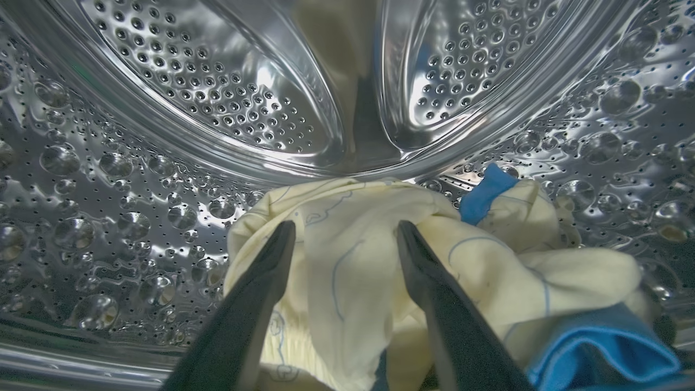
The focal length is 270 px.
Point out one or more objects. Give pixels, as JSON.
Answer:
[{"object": "clothes", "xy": [352, 271]}, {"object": "washing machine", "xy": [179, 92]}]

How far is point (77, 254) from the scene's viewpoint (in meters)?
0.17
